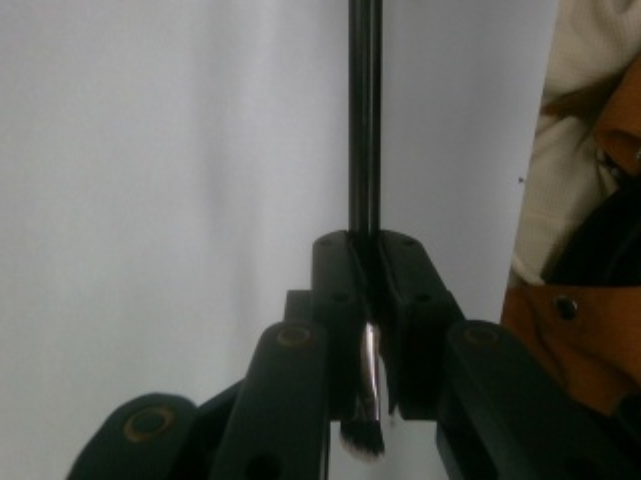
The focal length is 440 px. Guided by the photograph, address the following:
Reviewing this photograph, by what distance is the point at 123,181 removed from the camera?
15.2 cm

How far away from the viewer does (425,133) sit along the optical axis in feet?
0.539

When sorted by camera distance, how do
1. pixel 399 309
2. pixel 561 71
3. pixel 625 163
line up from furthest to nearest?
pixel 561 71 > pixel 625 163 > pixel 399 309

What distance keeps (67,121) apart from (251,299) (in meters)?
0.088

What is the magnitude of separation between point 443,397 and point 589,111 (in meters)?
0.237

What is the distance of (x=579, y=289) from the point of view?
22.7cm

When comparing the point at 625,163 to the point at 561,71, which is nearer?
the point at 625,163

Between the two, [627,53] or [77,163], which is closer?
[77,163]

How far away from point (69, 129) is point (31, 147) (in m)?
0.014

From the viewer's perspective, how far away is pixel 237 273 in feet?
0.519

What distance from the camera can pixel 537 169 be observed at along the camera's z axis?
259mm

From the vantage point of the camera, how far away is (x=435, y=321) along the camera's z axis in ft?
0.249

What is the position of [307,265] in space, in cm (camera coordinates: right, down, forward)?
(-0.5, 0.9, 16.1)

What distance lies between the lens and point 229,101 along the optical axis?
0.155 m

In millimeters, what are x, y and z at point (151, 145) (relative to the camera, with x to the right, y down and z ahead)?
(-59, -33, 152)

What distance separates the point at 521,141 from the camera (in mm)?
169

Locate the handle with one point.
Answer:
(363,121)

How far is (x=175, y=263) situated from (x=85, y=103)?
0.206 ft
